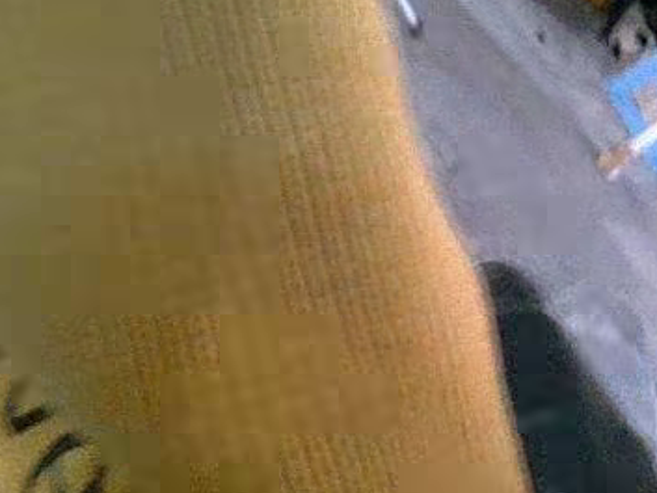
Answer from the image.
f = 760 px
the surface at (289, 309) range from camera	57 millimeters.
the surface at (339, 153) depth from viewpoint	57 millimeters.
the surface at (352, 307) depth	56 millimeters.
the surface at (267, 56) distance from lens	57 millimeters.
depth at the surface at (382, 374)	55 millimeters.
